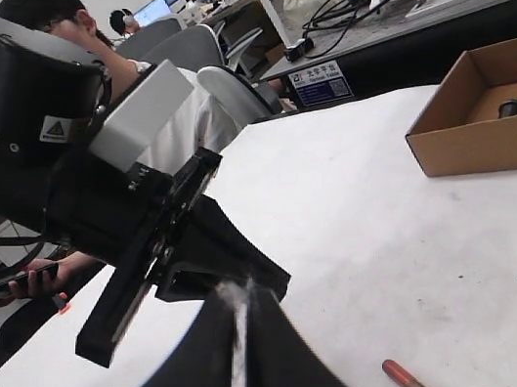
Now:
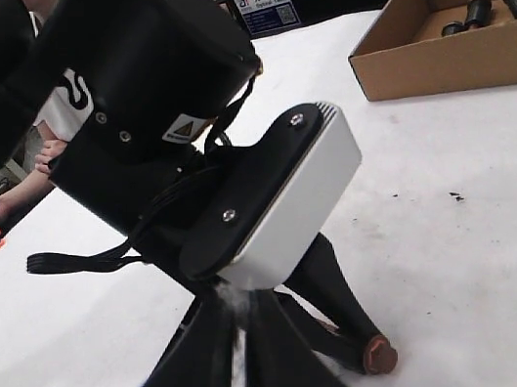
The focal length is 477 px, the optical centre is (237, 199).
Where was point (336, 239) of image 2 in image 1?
[401, 321]
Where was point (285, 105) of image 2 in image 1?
[342, 177]
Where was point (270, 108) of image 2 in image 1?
[326, 180]
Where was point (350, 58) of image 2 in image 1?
[407, 136]
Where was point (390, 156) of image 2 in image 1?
[453, 234]
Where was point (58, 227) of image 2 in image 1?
hidden
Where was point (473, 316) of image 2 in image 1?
out of view
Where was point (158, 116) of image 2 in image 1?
moved
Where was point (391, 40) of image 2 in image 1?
[447, 117]
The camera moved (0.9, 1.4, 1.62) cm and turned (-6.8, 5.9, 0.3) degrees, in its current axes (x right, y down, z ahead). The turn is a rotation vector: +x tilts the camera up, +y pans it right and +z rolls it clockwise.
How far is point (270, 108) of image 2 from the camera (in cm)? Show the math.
Match in image 1: (326, 180)
Lens distortion: small
With the camera's turn undone = (326, 180) rotated by (6.8, -5.9, -0.3) degrees = (276, 123)
Parallax in y = 123 − 108 = 15 px
Pixels from centre = 123 − 199 = -76 px
Depth = (focal length × move down − pixels from centre × move ahead) / parallax = (477 × 1.4 − (-76) × 1.62) / 15 = (667.8 − (-123.12)) / 15 = 790.92 / 15 = 52.7 cm
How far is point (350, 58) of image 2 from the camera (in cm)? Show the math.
Match in image 1: (407, 136)
Lens distortion: small
With the camera's turn undone = (407, 136) rotated by (6.8, -5.9, -0.3) degrees = (356, 79)
Parallax in y = 79 − 58 = 21 px
Pixels from centre = 79 − 199 = -120 px
Depth = (focal length × move down − pixels from centre × move ahead) / parallax = (477 × 1.4 − (-120) × 1.62) / 21 = (667.8 − (-194.4)) / 21 = 862.2 / 21 = 41.1 cm
